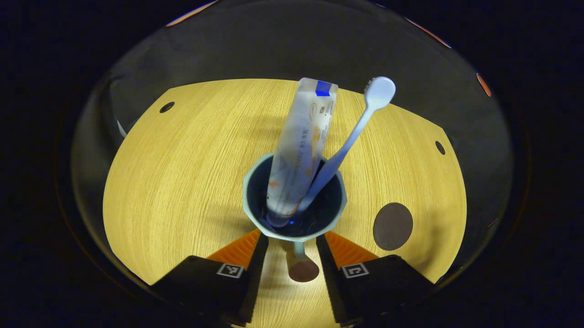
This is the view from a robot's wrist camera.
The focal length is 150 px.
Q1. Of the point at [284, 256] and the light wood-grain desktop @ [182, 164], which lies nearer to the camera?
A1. the point at [284, 256]

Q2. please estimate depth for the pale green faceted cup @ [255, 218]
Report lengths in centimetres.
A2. 10.8cm

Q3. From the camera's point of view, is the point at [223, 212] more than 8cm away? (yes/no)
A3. yes

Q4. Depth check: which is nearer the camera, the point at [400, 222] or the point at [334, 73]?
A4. the point at [400, 222]

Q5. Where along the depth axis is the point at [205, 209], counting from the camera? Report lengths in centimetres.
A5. 20.1cm

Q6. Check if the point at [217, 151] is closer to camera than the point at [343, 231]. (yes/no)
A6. no

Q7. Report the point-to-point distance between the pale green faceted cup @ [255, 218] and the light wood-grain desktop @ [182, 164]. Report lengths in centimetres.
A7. 23.1cm

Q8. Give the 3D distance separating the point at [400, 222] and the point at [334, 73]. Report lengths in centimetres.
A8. 41.8cm

